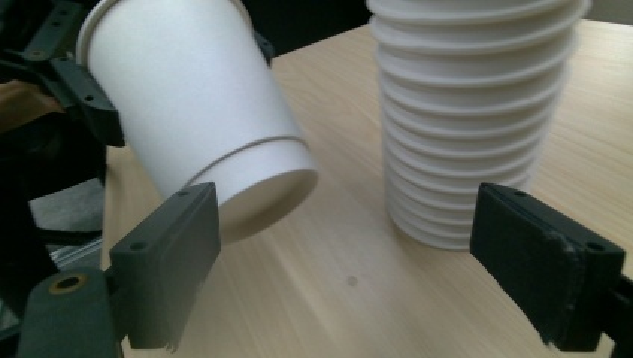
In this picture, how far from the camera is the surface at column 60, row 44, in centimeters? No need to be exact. 14 cm, roughly.
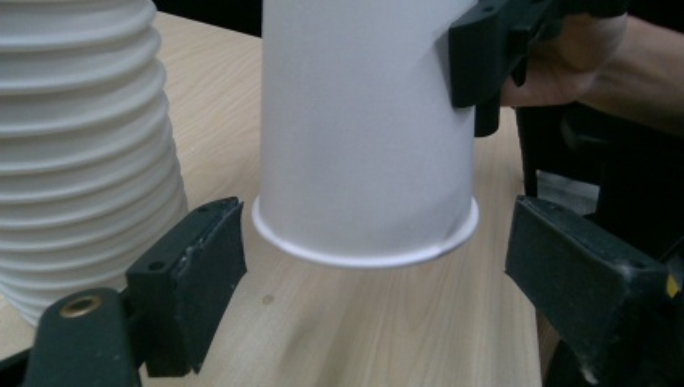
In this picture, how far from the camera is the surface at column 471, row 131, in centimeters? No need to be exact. 11 cm, roughly.
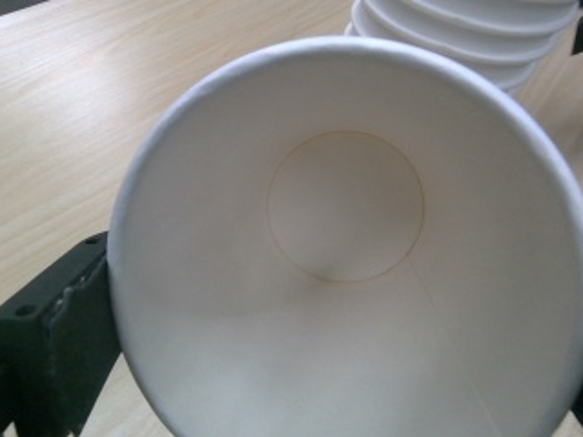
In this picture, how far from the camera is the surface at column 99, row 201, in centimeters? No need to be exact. 24 cm, roughly.
